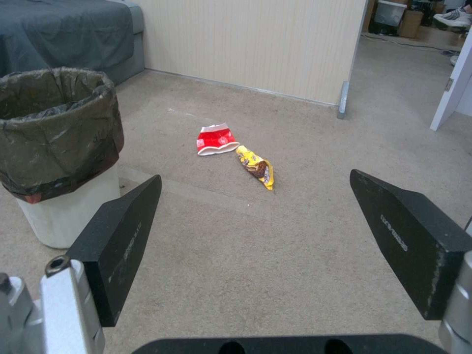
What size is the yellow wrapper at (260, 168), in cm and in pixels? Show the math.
Actual span ≈ 19.0 cm
Edges: (237, 147), (274, 181)
Apparent span = √((274 - 237)² + (181 - 147)²) = 50 px
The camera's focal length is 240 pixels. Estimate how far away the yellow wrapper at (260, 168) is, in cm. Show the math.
Distance = focal length · actual span / apparent span = 240 · 19.0 / 50 = 91.2 cm
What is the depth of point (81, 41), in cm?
106.3
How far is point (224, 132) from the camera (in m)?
0.99
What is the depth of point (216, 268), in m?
0.58
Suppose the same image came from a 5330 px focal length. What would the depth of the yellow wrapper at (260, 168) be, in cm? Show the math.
Distance = focal length · actual span / apparent span = 5330 · 19.0 / 50 = 2025.4 cm
